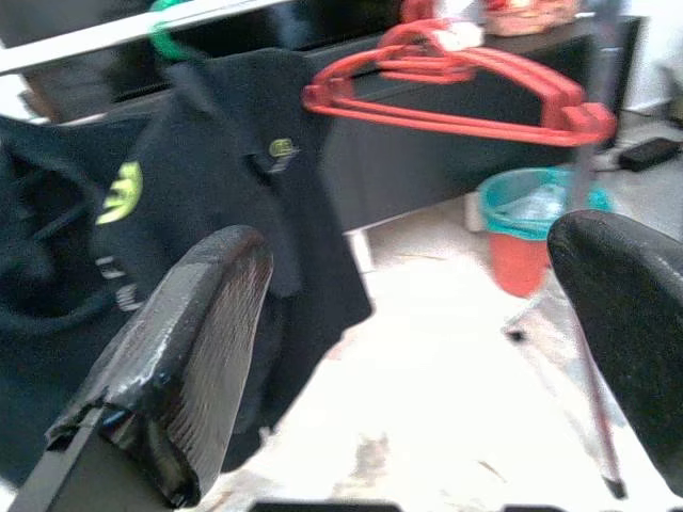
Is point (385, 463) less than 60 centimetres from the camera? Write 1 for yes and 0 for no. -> 0
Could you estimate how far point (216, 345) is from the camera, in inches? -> 3
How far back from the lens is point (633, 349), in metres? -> 0.07
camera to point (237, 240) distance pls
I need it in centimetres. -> 9
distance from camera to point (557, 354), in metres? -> 0.96
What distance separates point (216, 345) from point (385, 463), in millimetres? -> 875
